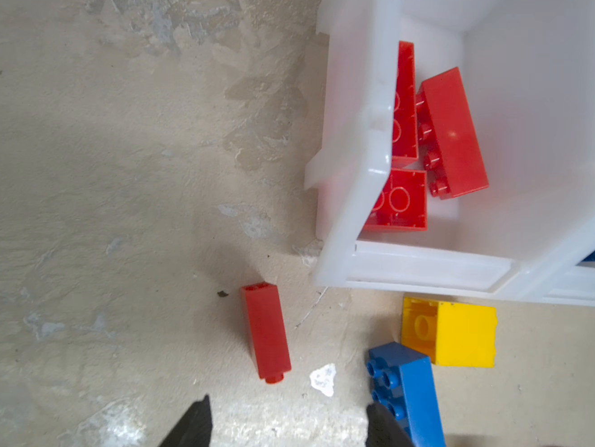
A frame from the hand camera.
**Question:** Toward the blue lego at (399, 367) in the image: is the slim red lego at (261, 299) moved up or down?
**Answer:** down

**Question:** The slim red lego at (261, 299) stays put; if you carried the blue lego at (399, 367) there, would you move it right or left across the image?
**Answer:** left

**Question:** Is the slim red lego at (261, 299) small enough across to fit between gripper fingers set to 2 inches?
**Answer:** yes

